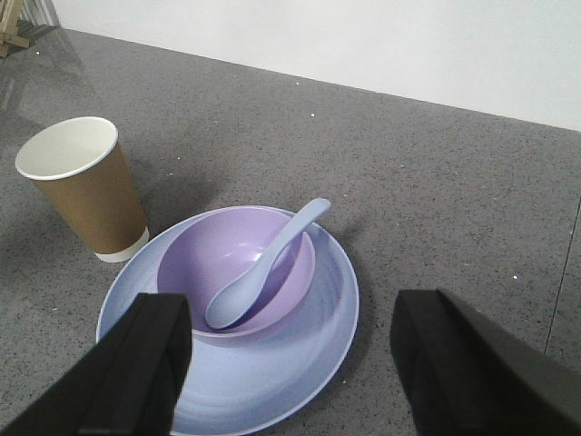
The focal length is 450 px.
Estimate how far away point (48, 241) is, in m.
0.506
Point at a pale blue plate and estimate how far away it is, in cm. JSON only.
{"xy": [317, 318], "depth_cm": 39.1}
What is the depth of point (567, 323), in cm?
37.7
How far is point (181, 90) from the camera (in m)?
0.724
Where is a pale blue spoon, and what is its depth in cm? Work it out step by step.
Position in the image: (263, 263)
Opposite edges: (209, 325), (329, 203)
Apparent size = √((329 − 209)² + (325 − 203)²) = 171 px
True size ≈ 15.0 cm
Depth = focal length × true size / apparent size = 450 × 15.0 / 171 = 39.5 cm
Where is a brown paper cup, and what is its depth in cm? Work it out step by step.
Position in the image: (82, 185)
Opposite edges: (61, 215), (124, 157)
Apparent size = √((124 − 61)² + (215 − 157)²) = 86 px
True size ≈ 8.0 cm
Depth = focal length × true size / apparent size = 450 × 8.0 / 86 = 41.9 cm
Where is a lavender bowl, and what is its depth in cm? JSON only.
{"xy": [195, 260], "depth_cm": 42.2}
